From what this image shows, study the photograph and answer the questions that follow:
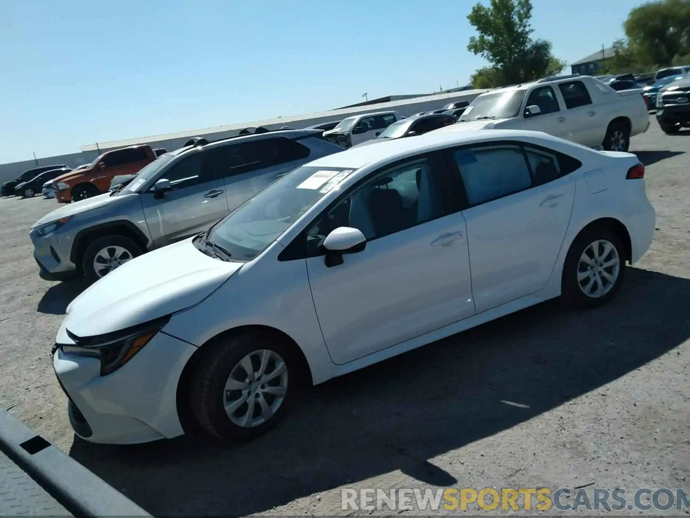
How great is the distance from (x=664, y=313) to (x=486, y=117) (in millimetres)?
7719

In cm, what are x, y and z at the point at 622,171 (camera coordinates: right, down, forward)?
(234, -73, 512)

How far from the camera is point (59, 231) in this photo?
7.95m

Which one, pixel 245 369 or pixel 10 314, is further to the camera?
pixel 10 314

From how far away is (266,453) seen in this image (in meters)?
3.69

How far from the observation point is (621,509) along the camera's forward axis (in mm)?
2794

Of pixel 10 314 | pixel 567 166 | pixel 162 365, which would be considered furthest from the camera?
pixel 10 314

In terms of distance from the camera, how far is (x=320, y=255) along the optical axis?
13.0 feet

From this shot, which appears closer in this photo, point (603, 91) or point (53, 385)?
point (53, 385)

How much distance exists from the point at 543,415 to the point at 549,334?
125 centimetres

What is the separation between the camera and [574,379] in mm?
4057

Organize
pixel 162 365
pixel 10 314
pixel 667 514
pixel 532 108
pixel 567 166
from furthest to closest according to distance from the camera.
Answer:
pixel 532 108 → pixel 10 314 → pixel 567 166 → pixel 162 365 → pixel 667 514

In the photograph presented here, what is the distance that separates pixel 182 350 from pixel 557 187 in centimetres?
311

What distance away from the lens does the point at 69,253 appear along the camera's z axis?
797 centimetres

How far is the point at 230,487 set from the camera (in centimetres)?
341

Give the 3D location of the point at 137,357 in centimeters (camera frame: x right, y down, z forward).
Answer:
(-118, 56, 349)

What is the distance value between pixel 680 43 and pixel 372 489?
84.9m

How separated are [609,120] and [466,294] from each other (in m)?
9.60

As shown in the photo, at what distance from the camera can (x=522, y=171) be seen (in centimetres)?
481

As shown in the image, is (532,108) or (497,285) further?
(532,108)

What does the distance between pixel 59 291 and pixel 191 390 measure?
6.12 m

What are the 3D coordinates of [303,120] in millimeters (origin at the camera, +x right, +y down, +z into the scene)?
(-3176, -10551, 46491)

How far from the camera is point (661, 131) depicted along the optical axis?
18.2m
